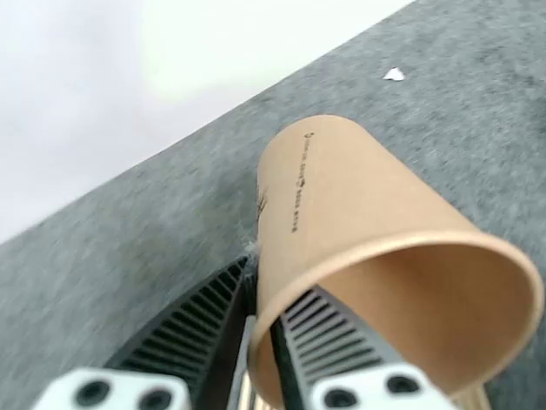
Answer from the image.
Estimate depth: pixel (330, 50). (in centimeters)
29.3
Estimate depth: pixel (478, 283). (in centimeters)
12.9
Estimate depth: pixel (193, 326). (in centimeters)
9.9
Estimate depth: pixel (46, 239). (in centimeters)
36.2
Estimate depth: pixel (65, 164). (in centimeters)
31.6
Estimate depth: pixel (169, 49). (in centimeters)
24.9
